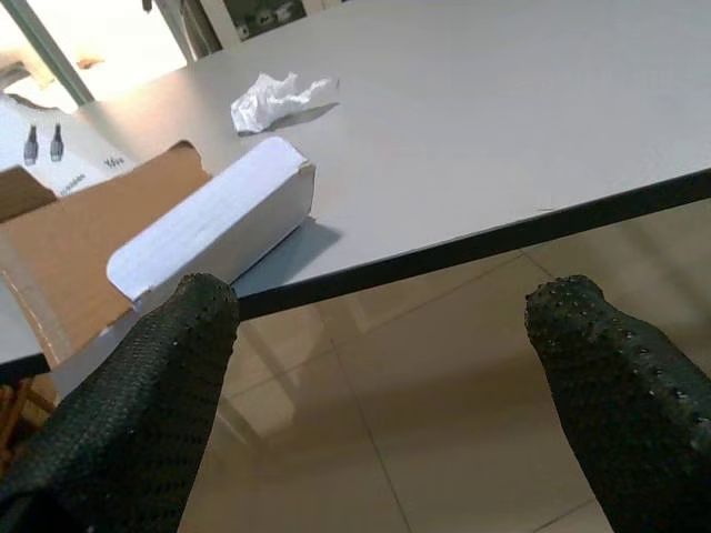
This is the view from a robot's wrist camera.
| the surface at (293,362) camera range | 40 inches |
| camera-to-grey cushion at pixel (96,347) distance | No grey cushion visible |
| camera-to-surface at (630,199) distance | 7 inches |
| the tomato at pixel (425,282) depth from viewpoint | Not in this picture |
